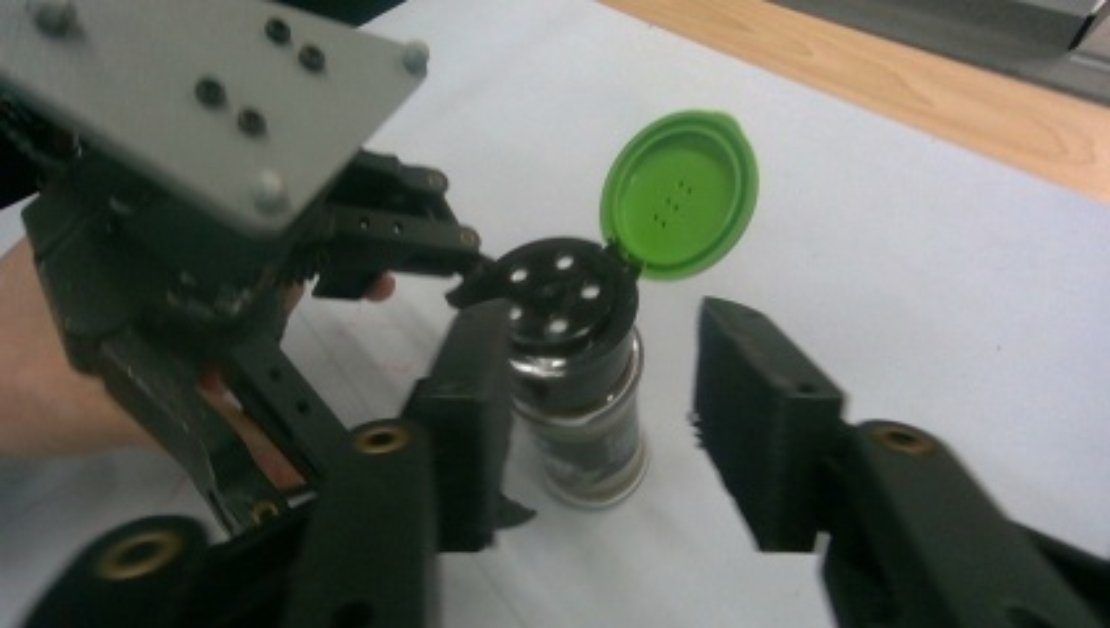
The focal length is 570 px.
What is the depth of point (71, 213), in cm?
11.9
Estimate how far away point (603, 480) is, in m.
0.187
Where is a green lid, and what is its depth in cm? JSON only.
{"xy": [679, 192], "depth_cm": 13.6}
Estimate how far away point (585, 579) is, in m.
0.195
